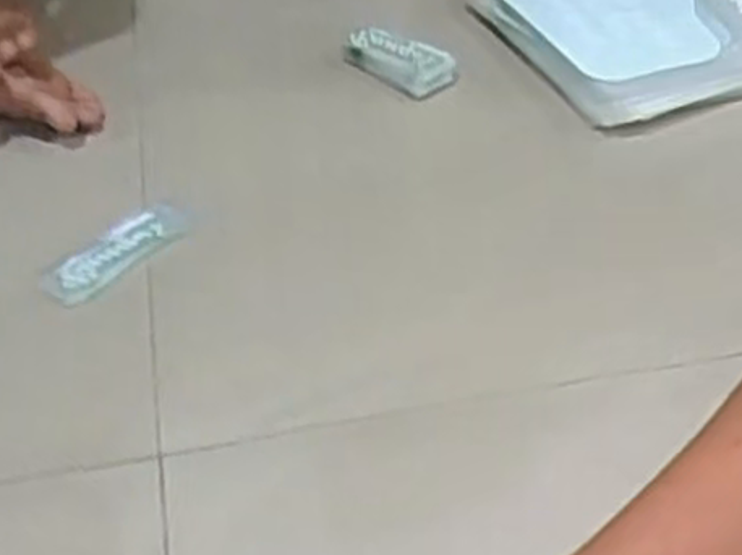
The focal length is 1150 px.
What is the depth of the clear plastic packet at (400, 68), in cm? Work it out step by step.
Edges: (347, 37), (452, 86)
Actual size ≈ 9.6 cm
Apparent size = √((452 - 347)² + (86 - 37)²) = 116 px
Depth = focal length · actual size / apparent size = 1150 · 9.6 / 116 = 95.2 cm
